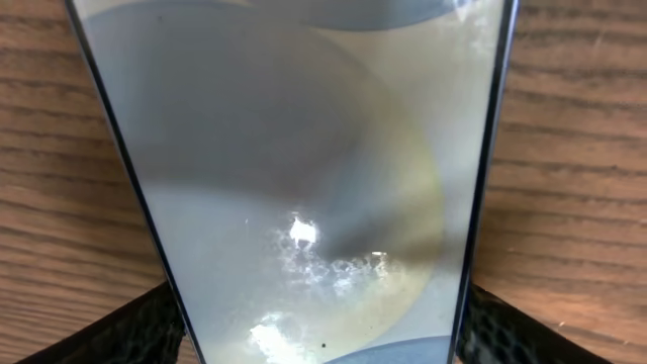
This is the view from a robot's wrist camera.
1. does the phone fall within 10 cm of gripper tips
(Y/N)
Y
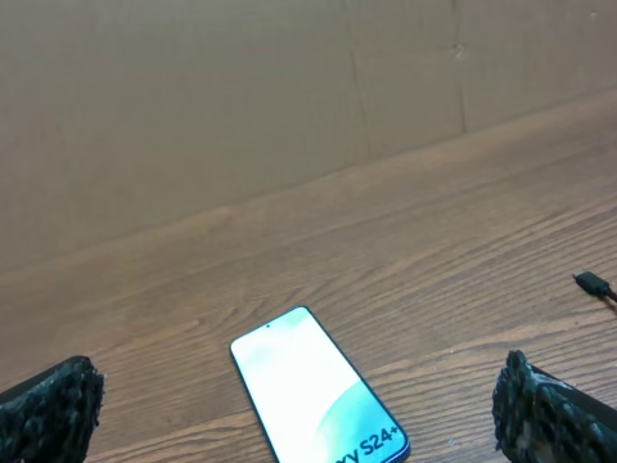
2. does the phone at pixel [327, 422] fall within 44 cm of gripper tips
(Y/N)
Y
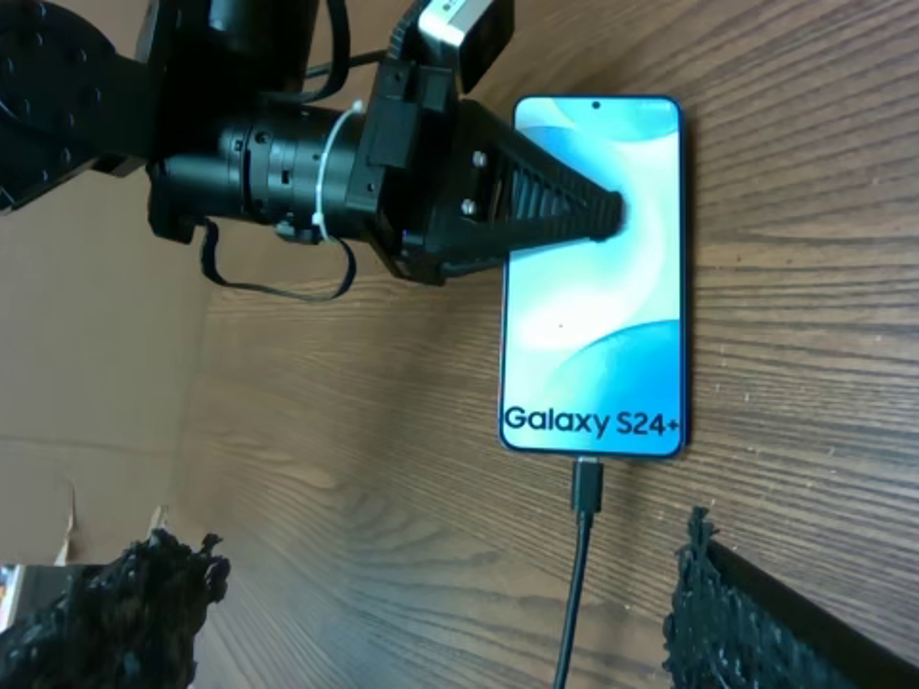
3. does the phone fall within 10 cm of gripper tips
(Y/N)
N
